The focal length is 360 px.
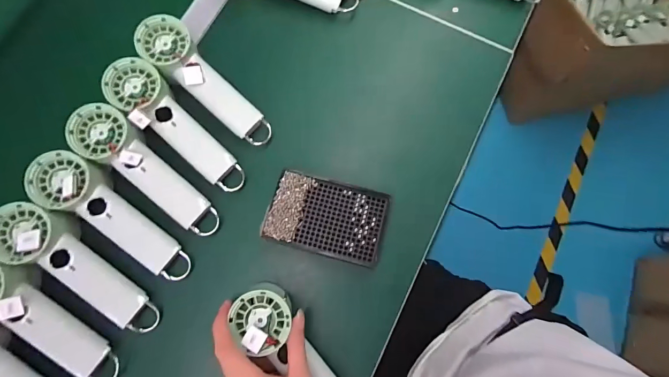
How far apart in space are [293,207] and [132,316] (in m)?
0.213

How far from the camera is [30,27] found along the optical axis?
517 millimetres

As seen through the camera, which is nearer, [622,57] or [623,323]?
[623,323]

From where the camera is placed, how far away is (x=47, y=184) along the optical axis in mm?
405

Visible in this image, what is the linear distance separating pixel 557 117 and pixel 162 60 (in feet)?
3.950

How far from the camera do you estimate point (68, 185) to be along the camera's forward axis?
1.330ft

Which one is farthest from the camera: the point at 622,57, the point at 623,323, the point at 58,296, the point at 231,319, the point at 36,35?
the point at 622,57

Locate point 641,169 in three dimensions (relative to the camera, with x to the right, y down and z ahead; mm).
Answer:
(1060, -66, 1258)

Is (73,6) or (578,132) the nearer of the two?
(73,6)

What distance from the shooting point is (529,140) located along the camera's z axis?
124.9 centimetres

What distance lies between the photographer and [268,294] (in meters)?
0.372

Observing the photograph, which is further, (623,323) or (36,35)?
(623,323)

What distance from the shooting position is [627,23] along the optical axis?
1174 mm

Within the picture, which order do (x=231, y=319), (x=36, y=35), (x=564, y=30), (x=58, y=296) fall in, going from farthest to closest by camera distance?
(x=564, y=30)
(x=36, y=35)
(x=58, y=296)
(x=231, y=319)

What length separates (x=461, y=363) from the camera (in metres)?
0.469

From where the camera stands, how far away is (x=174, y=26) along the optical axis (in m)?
0.451

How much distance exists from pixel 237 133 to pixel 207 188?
0.078m

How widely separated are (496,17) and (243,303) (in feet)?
1.703

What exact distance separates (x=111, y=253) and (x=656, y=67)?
1.562 meters

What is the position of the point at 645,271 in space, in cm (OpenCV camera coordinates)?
(89.4, 23.9, 104.7)

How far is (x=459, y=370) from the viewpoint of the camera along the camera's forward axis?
461mm

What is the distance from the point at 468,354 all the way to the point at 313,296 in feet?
0.718

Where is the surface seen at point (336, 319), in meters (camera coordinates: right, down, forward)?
(0.003, 0.154, 0.430)
